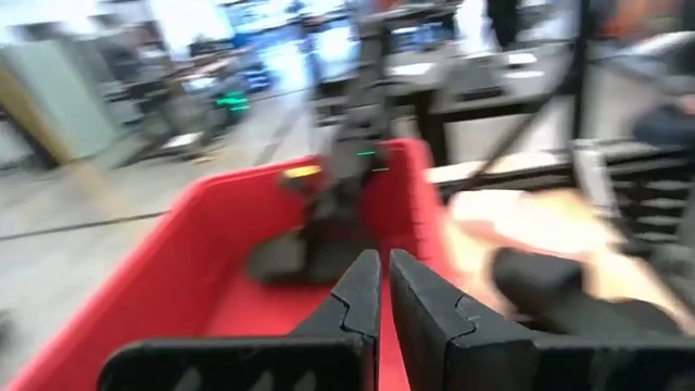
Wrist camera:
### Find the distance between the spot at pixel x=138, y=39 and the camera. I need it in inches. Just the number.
170

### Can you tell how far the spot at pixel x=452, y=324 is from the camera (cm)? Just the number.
6

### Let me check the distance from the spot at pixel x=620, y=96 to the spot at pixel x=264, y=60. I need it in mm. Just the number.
4694

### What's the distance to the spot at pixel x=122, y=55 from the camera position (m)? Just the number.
4.19

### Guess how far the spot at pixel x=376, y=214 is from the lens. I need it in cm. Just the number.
69

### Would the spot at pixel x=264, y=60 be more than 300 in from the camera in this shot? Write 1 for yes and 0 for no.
0

